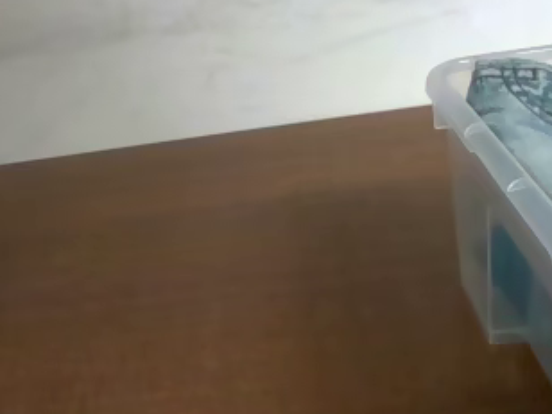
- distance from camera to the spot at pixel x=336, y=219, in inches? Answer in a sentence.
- In this image, the depth of the spot at pixel x=336, y=219 is roughly 18.0 in.
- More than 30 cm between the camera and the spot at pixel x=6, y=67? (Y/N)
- Y
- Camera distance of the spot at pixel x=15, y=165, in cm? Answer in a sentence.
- Along the camera's viewing axis, the spot at pixel x=15, y=165 is 65.1 cm out.
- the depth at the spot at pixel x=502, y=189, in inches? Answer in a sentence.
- Seen from the camera, the spot at pixel x=502, y=189 lies at a depth of 8.5 in.
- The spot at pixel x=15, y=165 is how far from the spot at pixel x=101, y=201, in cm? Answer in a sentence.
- As the crow flies, the spot at pixel x=101, y=201 to the spot at pixel x=15, y=165 is 17.2 cm.
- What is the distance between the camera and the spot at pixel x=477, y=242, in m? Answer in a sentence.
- The estimated depth of the spot at pixel x=477, y=242 from the camera is 0.321 m.
